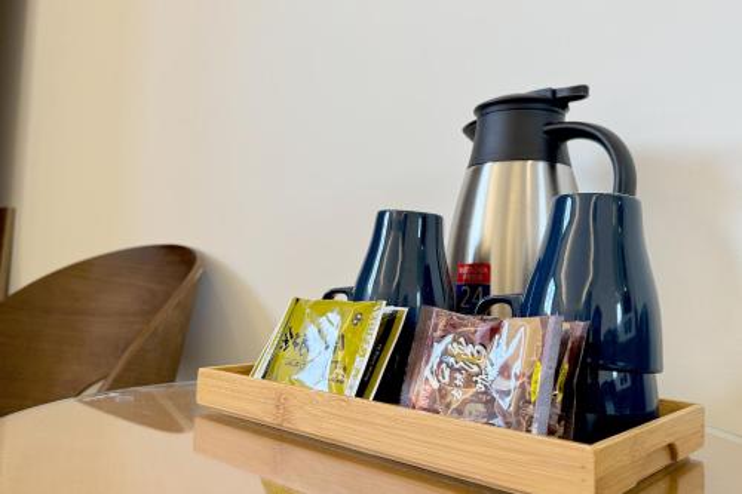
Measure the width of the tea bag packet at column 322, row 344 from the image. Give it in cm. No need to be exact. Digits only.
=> 7
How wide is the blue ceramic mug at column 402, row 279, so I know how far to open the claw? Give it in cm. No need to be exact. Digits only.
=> 8
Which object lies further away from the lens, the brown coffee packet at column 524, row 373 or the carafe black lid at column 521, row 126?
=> carafe black lid
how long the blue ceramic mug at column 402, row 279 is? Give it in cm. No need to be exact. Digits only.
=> 13
